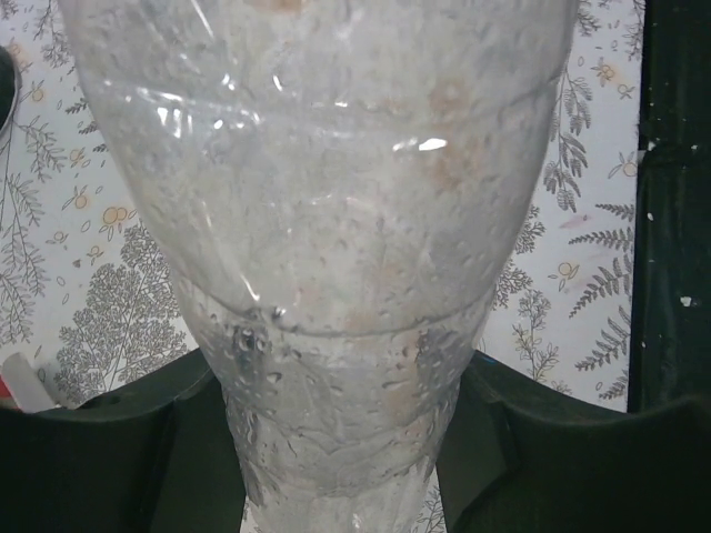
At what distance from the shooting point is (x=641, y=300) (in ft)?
0.819

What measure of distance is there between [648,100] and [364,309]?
295 millimetres

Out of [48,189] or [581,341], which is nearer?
[581,341]

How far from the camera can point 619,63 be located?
0.880 feet

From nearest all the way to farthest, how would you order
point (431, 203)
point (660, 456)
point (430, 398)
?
point (660, 456) < point (431, 203) < point (430, 398)

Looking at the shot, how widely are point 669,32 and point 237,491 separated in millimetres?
349

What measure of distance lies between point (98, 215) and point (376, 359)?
27.6 centimetres

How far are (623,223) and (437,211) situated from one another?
24.4 cm

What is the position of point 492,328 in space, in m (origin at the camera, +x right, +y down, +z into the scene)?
(0.084, 0.033, 0.251)

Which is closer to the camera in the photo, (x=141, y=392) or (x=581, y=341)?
(x=141, y=392)

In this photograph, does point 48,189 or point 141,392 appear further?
point 48,189

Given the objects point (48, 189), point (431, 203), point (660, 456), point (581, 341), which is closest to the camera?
point (660, 456)

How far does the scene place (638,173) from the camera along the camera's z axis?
25.9cm

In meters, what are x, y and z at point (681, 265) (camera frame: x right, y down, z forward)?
(0.195, -0.003, 0.250)

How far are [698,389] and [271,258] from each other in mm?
280

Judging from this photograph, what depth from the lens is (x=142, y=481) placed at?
0.064m

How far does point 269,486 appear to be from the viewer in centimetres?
9.4

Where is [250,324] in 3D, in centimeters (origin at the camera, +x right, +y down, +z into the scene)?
(-1.5, 0.8, 6.7)

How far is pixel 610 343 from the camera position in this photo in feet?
0.800

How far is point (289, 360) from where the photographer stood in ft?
0.229

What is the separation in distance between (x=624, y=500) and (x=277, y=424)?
0.179ft

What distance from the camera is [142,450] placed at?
0.063 m

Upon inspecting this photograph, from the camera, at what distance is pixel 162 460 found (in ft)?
0.227
